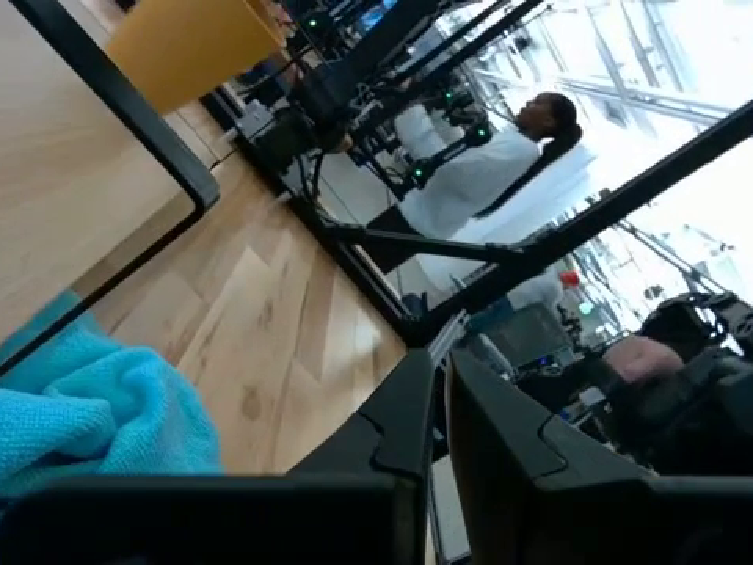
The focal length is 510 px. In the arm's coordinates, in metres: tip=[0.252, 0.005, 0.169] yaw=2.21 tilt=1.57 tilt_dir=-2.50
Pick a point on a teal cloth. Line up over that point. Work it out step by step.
Teal cloth: at (91, 410)
Where the gripper would land: below the picture
Gap right in the picture ≈ -0.032 m
Gap up in the picture ≈ 0.073 m
Picture right, in the arm's axes = (cos(yaw), sin(yaw)) = (cos(2.21), sin(2.21)) = (-0.597, 0.803)
Picture up, in the arm's axes = (-sin(yaw), cos(yaw)) = (-0.803, -0.597)
Move = gap right × picture right + gap up × picture up = -0.032 × (-0.597, 0.803) + 0.073 × (-0.803, -0.597) = (-0.040, -0.069) m
Goal = tip + move = (0.252, 0.005) + (-0.040, -0.069) = (0.212, -0.064) m
Distance to move = √((-0.040)² + (-0.069)²) = 0.080 m
Already lined up (within 0.02 m)? 0.080 ≥ 0.02, so no
